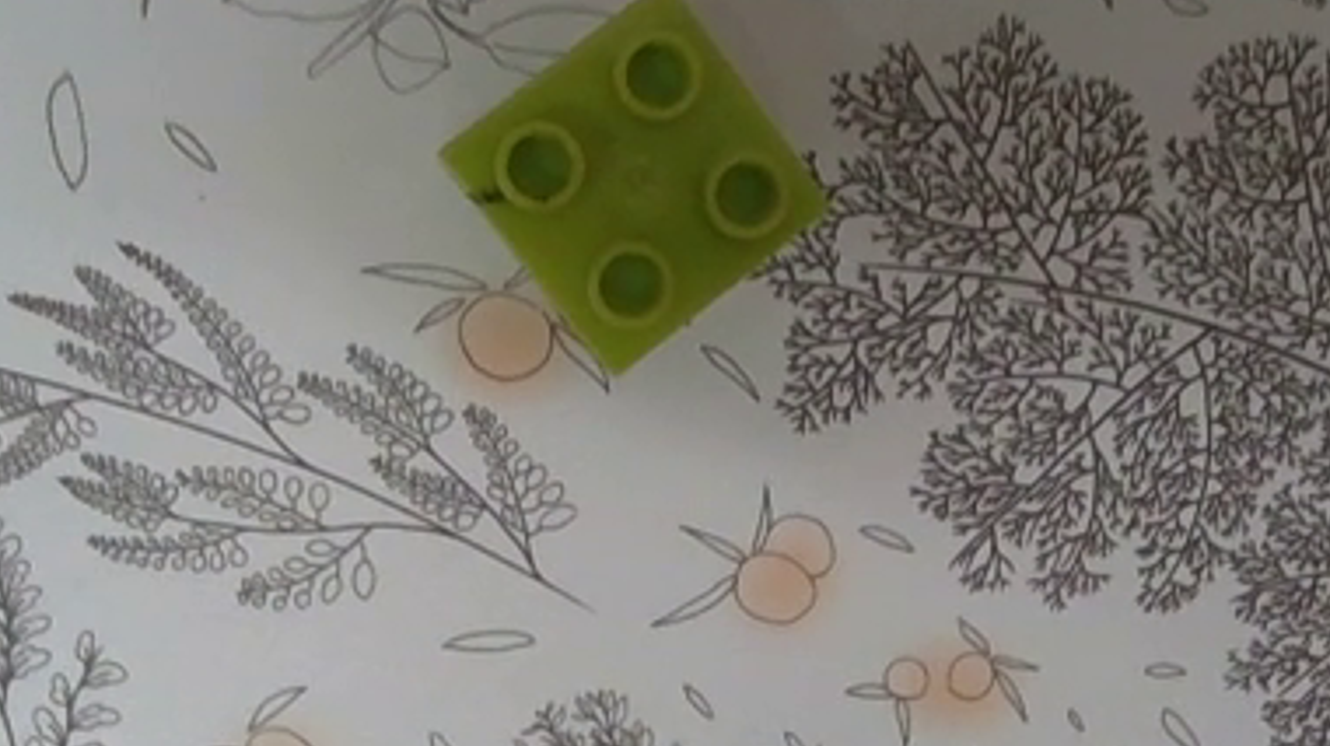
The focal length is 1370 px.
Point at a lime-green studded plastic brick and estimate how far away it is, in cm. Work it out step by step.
Location: (631, 173)
Endpoints: (525, 264), (752, 93)
Apparent size = √((752 − 525)² + (264 − 93)²) = 284 px
Actual size ≈ 3.1 cm
Depth = focal length × actual size / apparent size = 1370 × 3.1 / 284 = 15.0 cm
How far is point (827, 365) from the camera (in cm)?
17.6
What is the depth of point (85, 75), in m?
0.157
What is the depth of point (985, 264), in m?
0.179
